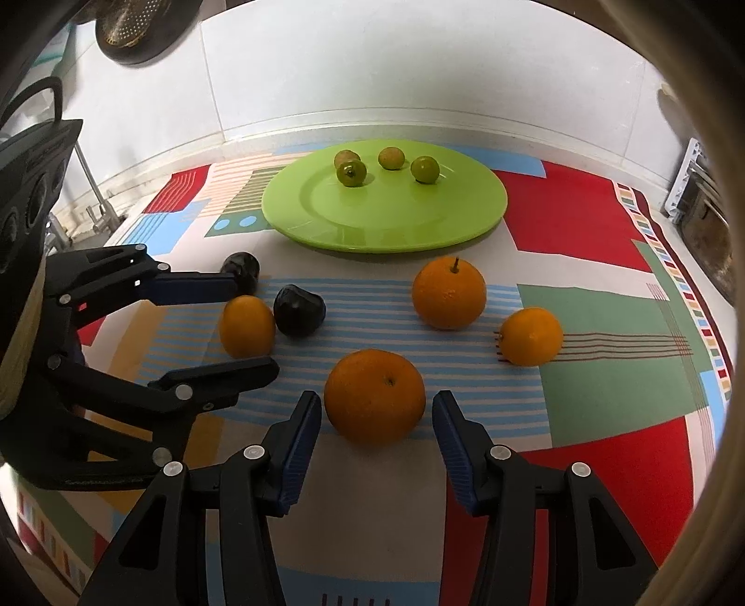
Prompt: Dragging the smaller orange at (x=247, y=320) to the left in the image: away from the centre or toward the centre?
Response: Away from the centre

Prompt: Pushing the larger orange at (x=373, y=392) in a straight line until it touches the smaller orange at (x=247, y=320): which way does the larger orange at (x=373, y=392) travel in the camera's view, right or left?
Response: Left

